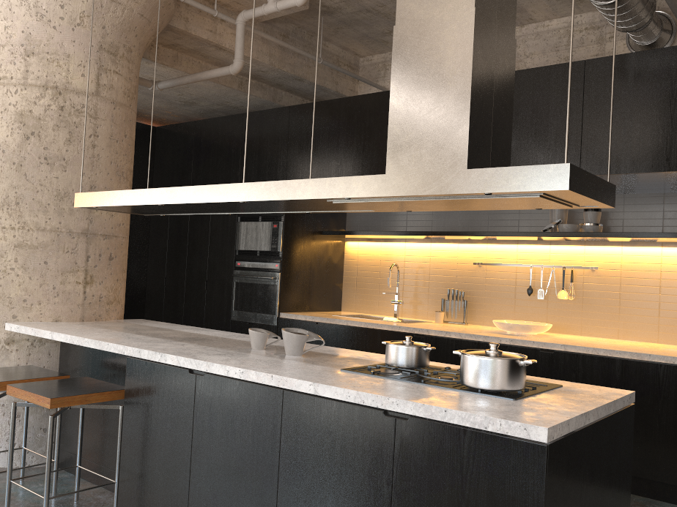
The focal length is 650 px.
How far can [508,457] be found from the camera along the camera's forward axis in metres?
2.01

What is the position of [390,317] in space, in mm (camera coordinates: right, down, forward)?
(529, 651, 6549)

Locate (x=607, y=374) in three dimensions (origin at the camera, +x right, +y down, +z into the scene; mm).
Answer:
(1860, 835, 4462)

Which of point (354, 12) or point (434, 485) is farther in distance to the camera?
point (354, 12)

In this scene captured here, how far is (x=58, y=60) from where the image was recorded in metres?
4.34

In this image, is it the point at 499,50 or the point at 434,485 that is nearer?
the point at 434,485

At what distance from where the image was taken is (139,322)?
4.64 metres

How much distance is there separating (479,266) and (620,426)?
3.71m

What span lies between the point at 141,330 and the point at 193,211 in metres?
0.83

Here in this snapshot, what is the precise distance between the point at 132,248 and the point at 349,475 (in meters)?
5.89

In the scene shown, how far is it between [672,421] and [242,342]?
2819 mm

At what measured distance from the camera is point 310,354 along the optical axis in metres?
3.36

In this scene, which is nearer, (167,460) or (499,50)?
(499,50)

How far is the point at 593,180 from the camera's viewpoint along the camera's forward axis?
2357 millimetres

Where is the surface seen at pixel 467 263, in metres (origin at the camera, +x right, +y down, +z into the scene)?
(1.26, 0.10, 6.30)

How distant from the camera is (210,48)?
19.1ft

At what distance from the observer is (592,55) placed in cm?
568

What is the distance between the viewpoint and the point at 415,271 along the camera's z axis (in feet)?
21.9

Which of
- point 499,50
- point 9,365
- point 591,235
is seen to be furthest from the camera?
point 591,235

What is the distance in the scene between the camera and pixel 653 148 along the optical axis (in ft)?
14.3

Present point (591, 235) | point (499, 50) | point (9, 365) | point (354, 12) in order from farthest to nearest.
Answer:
point (354, 12), point (591, 235), point (9, 365), point (499, 50)

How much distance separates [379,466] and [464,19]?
172 centimetres

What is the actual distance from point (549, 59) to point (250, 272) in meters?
3.54
